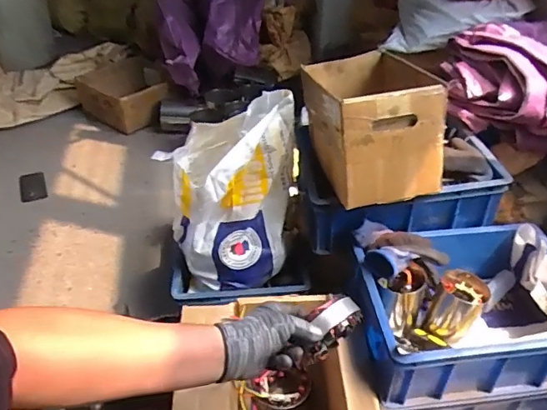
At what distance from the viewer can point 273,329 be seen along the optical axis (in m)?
0.584

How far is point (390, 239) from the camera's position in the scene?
3.018 ft

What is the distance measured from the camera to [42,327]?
1.632ft

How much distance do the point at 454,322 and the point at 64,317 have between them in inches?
26.74

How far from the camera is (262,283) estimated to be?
1.037 metres

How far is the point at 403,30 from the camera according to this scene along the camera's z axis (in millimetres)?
1344

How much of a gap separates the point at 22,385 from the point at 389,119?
2.063 ft

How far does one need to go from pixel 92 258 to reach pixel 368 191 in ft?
2.569

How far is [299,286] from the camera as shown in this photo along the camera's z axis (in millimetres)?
1038

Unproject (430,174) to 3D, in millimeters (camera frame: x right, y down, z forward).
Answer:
(279, -54, 857)

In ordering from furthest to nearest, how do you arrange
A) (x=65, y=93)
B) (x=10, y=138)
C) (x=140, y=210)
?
1. (x=65, y=93)
2. (x=10, y=138)
3. (x=140, y=210)

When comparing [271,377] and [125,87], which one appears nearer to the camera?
[271,377]

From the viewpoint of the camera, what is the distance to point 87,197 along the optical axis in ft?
4.901

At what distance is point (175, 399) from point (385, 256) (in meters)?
0.422

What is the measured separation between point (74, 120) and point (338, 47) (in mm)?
1020

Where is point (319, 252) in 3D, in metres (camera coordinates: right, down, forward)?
(0.096, 0.097, 1.001)

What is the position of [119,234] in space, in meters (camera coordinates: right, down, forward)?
(-0.420, 0.081, 1.355)

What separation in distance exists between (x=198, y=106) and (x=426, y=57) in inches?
31.43

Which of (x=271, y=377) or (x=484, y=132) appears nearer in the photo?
(x=271, y=377)

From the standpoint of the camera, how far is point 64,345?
500 millimetres

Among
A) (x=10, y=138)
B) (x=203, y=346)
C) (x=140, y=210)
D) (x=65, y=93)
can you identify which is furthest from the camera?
(x=65, y=93)

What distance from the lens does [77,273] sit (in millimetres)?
1256

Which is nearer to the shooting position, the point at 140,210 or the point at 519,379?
the point at 519,379
